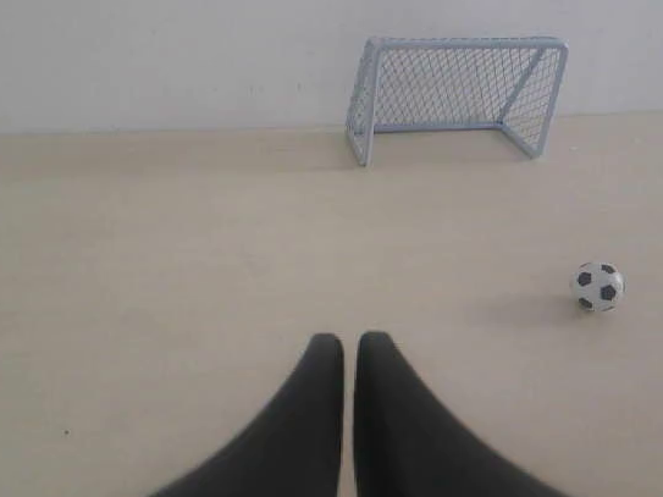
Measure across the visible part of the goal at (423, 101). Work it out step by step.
Physical size ≈ 22.1 cm
Opposite edges: (350, 102), (554, 100)
Size in the image = sqrt((554 - 350)^2 + (102 - 100)^2) = 204 px
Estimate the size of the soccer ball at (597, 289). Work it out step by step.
Physical size ≈ 3.4 cm
Opposite edges: (597, 263), (597, 310)
Size in the image = 310 - 263 = 47 px
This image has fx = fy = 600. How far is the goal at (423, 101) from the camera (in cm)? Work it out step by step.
Depth = focal length * physical size / size in the image = 600 * 22.1 / 204 = 65.0 cm
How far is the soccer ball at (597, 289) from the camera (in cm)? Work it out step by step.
Depth = focal length * physical size / size in the image = 600 * 3.4 / 47 = 43.4 cm
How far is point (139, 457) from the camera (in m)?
0.32
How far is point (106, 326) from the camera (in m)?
0.41
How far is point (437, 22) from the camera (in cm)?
68.2
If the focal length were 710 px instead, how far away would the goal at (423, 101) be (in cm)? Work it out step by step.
Depth = focal length * physical size / size in the image = 710 * 22.1 / 204 = 76.9 cm
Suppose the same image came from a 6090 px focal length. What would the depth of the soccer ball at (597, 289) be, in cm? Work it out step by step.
Depth = focal length * physical size / size in the image = 6090 * 3.4 / 47 = 440.6 cm
